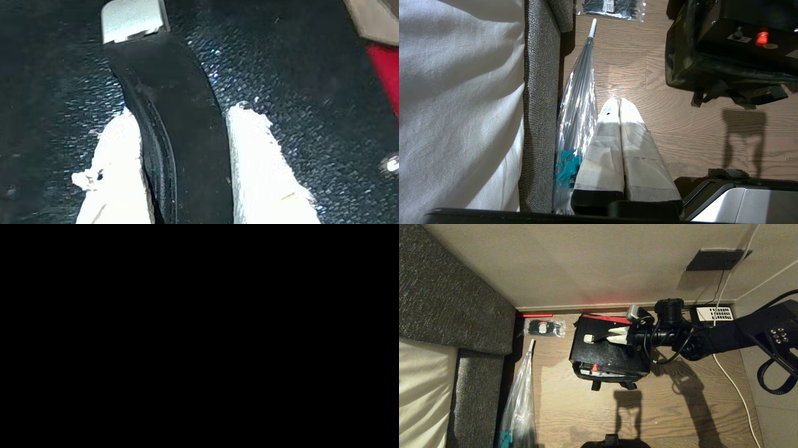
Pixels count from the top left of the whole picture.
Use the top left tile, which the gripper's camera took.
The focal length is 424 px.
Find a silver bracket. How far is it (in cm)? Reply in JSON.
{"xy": [132, 17], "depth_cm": 14.0}
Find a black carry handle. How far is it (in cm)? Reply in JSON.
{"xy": [173, 123], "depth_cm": 11.7}
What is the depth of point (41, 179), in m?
0.132
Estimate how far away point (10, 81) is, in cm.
15.2
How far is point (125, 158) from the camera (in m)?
0.100
